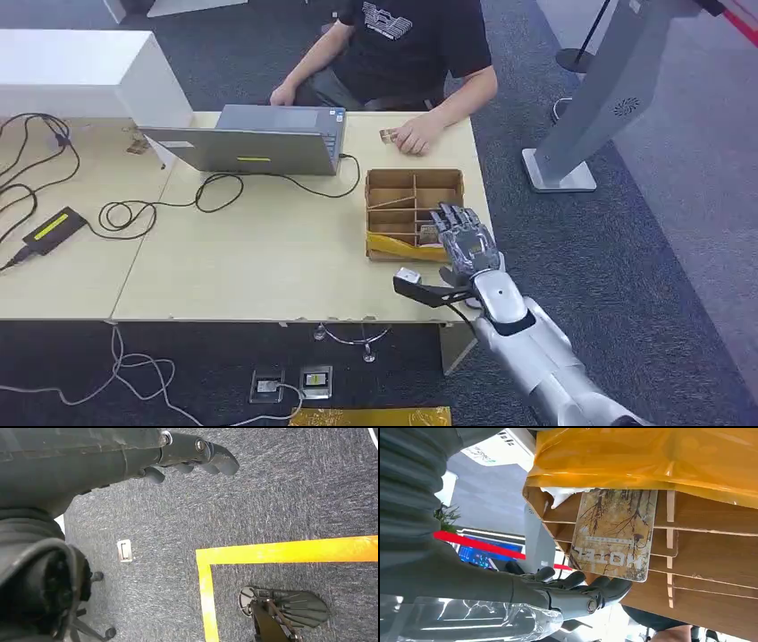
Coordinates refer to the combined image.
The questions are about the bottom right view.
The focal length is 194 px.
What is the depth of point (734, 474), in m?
0.079
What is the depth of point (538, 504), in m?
0.155
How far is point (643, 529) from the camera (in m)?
0.114
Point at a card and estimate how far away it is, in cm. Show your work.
Pixel: (613, 533)
Opposite edges: (575, 526), (652, 536)
Size in pixels = sqrt((652 - 575)**2 + (536 - 526)**2) = 78 px
Real size ~ 5.1 cm
Distance from the camera = focal length * real size / size in pixels = 194 * 5.1 / 78 = 12.7 cm
